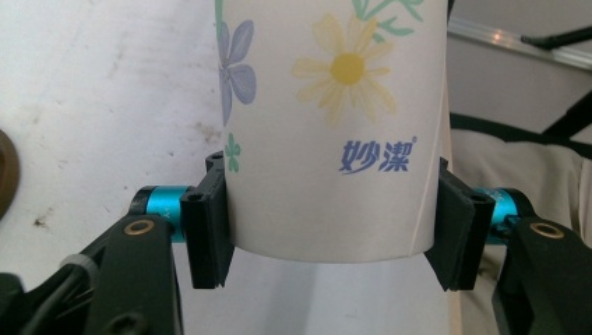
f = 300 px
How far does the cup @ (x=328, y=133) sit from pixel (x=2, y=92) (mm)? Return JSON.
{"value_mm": 267}
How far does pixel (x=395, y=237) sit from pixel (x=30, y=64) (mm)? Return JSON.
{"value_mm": 289}
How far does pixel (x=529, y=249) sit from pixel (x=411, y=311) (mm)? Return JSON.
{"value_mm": 145}
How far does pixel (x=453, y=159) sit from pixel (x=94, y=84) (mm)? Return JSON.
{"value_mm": 371}
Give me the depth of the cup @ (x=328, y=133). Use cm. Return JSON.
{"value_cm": 7.1}
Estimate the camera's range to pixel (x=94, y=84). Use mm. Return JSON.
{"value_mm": 226}
